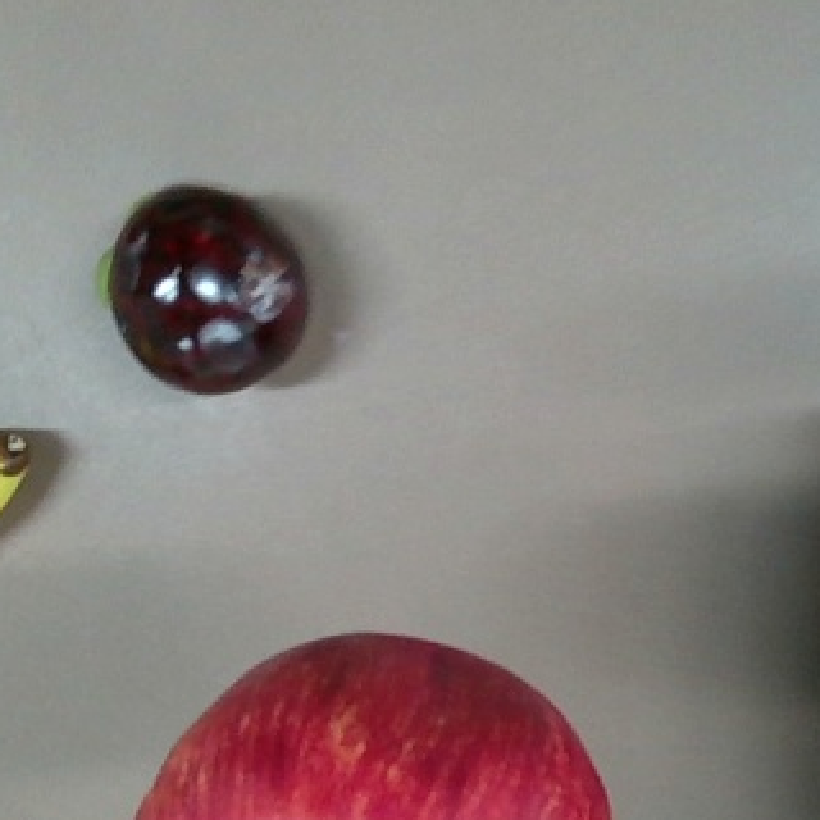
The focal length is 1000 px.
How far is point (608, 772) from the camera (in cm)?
35.4
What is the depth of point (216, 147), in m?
0.323
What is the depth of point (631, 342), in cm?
32.4
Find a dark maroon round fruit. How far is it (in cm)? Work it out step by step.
Pixel: (203, 280)
Edge pixels: (131, 217), (278, 364)
Span in pixels = sqrt((278 - 131)^2 + (364 - 217)^2) = 208 px
True span ≈ 5.9 cm
Depth = focal length * true span / span in pixels = 1000 * 5.9 / 208 = 28.4 cm
